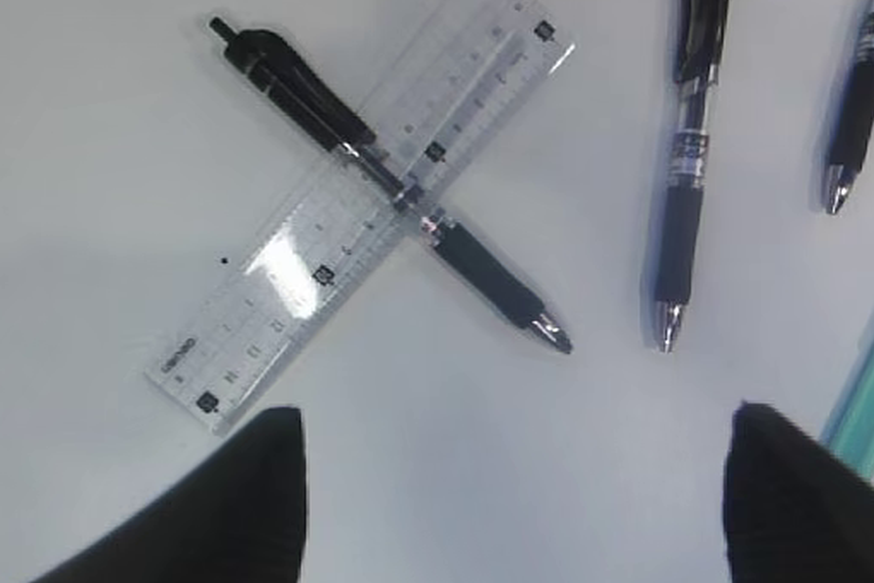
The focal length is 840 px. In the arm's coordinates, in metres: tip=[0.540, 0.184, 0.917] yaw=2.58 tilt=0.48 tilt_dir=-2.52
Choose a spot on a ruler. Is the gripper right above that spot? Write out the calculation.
Ruler: at (479, 57)
Where the gripper would land: (421, 378)
Offset right in the picture ≈ 0.017 m
Offset up in the picture ≈ 0.103 m
Picture right, in the arm's axes = (cos(yaw), sin(yaw)) = (cos(2.58), sin(2.58)) = (-0.846, 0.533)
Picture up, in the arm's axes = (-sin(yaw), cos(yaw)) = (-0.533, -0.846)
Move = offset right × picture right + offset up × picture up = 0.017 × (-0.846, 0.533) + 0.103 × (-0.533, -0.846) = (-0.069, -0.078) m
Target = tip + move = (0.540, 0.184) + (-0.069, -0.078) = (0.471, 0.106) m
Distance to move = √((-0.069)² + (-0.078)²) = 0.104 m
Lined up (within 0.02 m)? 0.104 ≥ 0.02, so no
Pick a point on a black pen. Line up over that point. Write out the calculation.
Black pen: at (864, 79)
Where the gripper would land: (421, 378)
Offset right in the picture ≈ 0.149 m
Offset up in the picture ≈ 0.102 m
Picture right, in the arm's axes = (cos(yaw), sin(yaw)) = (cos(2.58), sin(2.58)) = (-0.846, 0.533)
Picture up, in the arm's axes = (-sin(yaw), cos(yaw)) = (-0.533, -0.846)
Move = offset right × picture right + offset up × picture up = 0.149 × (-0.846, 0.533) + 0.102 × (-0.533, -0.846) = (-0.180, -0.007) m
Target = tip + move = (0.540, 0.184) + (-0.180, -0.007) = (0.360, 0.177) m
Distance to move = √((-0.180)² + (-0.007)²) = 0.180 m
Lined up to begin with (within 0.02 m)? 0.180 ≥ 0.02, so no
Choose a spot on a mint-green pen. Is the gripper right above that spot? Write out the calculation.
Mint-green pen: at (861, 426)
Where the gripper would land: (421, 378)
Offset right in the picture ≈ 0.147 m
Offset up in the picture ≈ -0.015 m
Picture right, in the arm's axes = (cos(yaw), sin(yaw)) = (cos(2.58), sin(2.58)) = (-0.846, 0.533)
Picture up, in the arm's axes = (-sin(yaw), cos(yaw)) = (-0.533, -0.846)
Move = offset right × picture right + offset up × picture up = 0.147 × (-0.846, 0.533) + (-0.015) × (-0.533, -0.846) = (-0.116, 0.091) m
Target = tip + move = (0.540, 0.184) + (-0.116, 0.091) = (0.424, 0.275) m
Distance to move = √((-0.116)² + 0.091²) = 0.147 m
Lined up (within 0.02 m)? 0.147 ≥ 0.02, so no
